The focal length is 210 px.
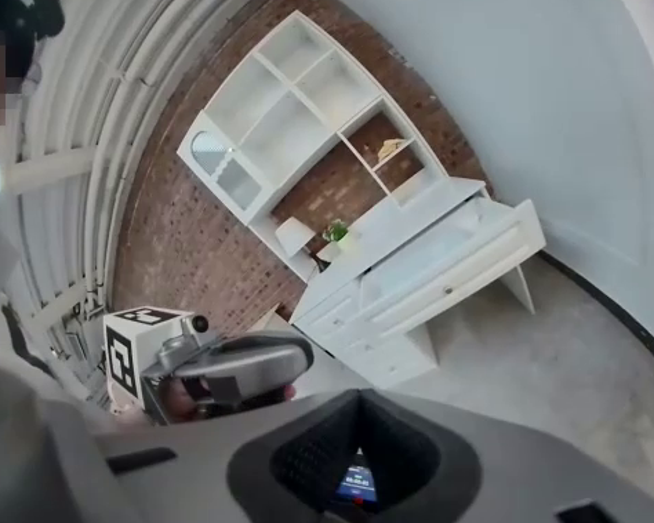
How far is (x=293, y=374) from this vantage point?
142 millimetres

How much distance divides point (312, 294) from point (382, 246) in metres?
0.453

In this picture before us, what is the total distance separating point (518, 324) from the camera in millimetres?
751

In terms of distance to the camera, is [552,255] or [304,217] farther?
[304,217]

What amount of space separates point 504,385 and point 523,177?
0.991m

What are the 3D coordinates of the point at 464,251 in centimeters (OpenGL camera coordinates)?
(33.4, 3.1, -44.5)

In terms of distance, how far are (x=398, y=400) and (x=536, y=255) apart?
1.520 metres

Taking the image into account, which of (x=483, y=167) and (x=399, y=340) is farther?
(x=483, y=167)

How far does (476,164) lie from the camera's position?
107.0cm

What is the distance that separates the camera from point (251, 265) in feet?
5.607

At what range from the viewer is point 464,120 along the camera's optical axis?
35.61 inches

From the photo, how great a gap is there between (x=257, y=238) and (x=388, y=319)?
130.5 centimetres

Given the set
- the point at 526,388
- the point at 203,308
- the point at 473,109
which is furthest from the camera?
the point at 203,308

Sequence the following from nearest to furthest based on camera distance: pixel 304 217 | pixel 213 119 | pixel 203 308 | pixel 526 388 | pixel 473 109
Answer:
pixel 526 388 → pixel 473 109 → pixel 213 119 → pixel 304 217 → pixel 203 308

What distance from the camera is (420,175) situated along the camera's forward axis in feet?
3.678

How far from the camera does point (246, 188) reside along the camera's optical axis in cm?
112.2

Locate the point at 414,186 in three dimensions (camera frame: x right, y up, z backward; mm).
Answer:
(508, 458, -1152)

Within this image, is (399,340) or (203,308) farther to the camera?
(203,308)

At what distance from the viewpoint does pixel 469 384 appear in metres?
0.744

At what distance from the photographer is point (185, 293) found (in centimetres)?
200.9

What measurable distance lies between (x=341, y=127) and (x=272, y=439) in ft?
3.657

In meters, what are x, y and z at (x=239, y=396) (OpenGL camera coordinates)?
(-0.071, -0.100, -0.137)

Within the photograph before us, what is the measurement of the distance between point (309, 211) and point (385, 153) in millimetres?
652
